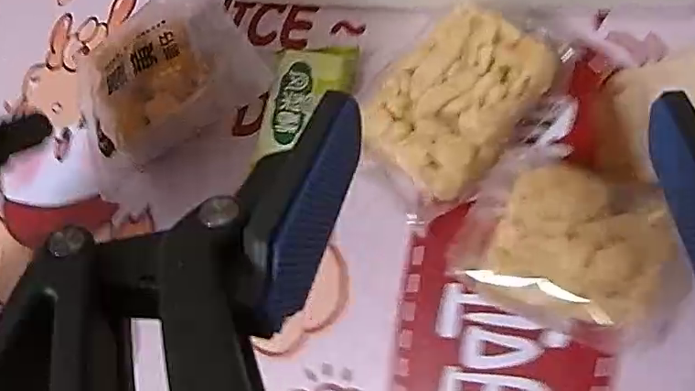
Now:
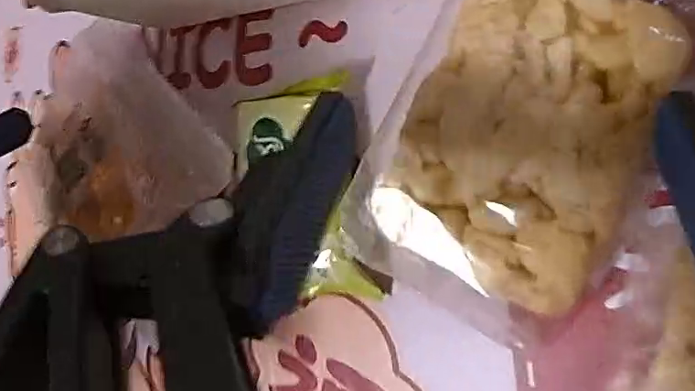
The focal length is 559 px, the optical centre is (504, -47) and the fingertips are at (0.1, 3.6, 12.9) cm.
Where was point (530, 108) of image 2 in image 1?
[463, 76]
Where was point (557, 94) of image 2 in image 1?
[478, 72]
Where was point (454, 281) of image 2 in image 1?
[391, 164]
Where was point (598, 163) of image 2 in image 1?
[490, 112]
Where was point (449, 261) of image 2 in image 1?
[393, 151]
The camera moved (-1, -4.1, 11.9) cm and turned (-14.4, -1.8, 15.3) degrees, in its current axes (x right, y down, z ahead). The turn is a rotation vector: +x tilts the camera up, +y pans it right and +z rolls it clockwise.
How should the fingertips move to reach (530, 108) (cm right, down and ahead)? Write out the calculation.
Same point in image 1: (463, 76)
Lens distortion: small
Without the rotation = (463, 76) rotated by (14.4, 1.8, -15.3) degrees = (496, -61)
Disparity in y = -61 - 108 = -169 px
Pixels from centre = -61 - (-47) = -14 px
Depth = (focal length * move down - pixels from centre * move ahead) / disparity = (559 * (-4.1) - (-14) * 11.9) / (-169) = (-2291.9 - (-166.6)) / (-169) = -2125.3 / (-169) = 12.6 cm
Right of the camera = (x - centre x) * depth / focal length = (530 - 504) * 12.6 / 559 = 0.6 cm
Down from the camera = (y - centre y) * depth / focal length = (108 - (-47)) * 12.6 / 559 = 3.5 cm
Offset = (right, down, depth) - fingertips = (0.6, 3.5, 12.6) - (0.1, 3.6, 12.9) = (0.5, -0.1, -0.3) cm
Is that point where the fingertips would close? yes
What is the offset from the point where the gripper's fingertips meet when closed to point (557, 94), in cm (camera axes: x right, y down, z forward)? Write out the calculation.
Same point in image 1: (478, 72)
Lens distortion: small
Without the rotation = (478, 72) rotated by (14.4, 1.8, -15.3) degrees = (509, -68)
Disparity in y = -68 - 94 = -162 px
Pixels from centre = -68 - (-47) = -21 px
Depth = (focal length * move down - pixels from centre * move ahead) / disparity = (559 * (-4.1) - (-21) * 11.9) / (-162) = (-2291.9 - (-249.9)) / (-162) = -2042 / (-162) = 12.6 cm
Right of the camera = (x - centre x) * depth / focal length = (557 - 504) * 12.6 / 559 = 1.2 cm
Down from the camera = (y - centre y) * depth / focal length = (94 - (-47)) * 12.6 / 559 = 3.2 cm
Offset = (right, down, depth) - fingertips = (1.2, 3.2, 12.6) - (0.1, 3.6, 12.9) = (1.1, -0.4, -0.3) cm
Is that point where the fingertips would close? yes
